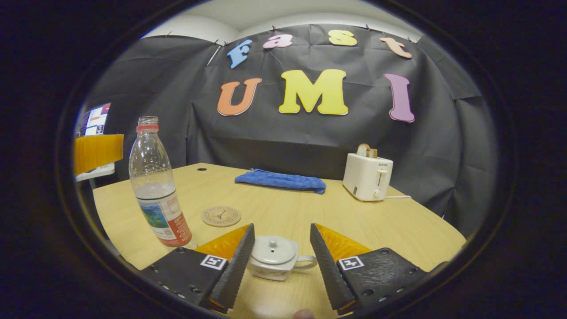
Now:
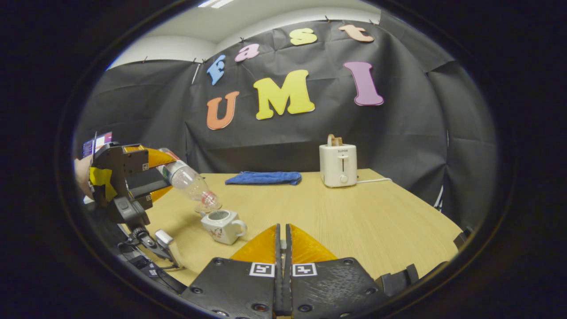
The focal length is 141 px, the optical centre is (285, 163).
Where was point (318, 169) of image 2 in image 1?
[340, 178]
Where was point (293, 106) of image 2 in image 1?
[324, 105]
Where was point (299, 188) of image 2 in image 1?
[327, 199]
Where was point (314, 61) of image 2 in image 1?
[352, 65]
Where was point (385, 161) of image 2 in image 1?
[403, 178]
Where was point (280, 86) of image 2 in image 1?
[312, 81]
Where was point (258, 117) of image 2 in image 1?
[280, 110]
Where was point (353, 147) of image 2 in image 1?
[391, 162]
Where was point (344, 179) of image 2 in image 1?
[378, 194]
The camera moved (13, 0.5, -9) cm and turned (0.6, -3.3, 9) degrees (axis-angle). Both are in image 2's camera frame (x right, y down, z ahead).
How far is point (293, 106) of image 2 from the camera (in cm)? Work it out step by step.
In image 1: (324, 105)
Lens distortion: too large to triangulate
Depth by eye ≈ 69.0 cm
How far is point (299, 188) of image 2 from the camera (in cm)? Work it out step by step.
In image 1: (327, 199)
Lens distortion: too large to triangulate
Depth by eye ≈ 51.0 cm
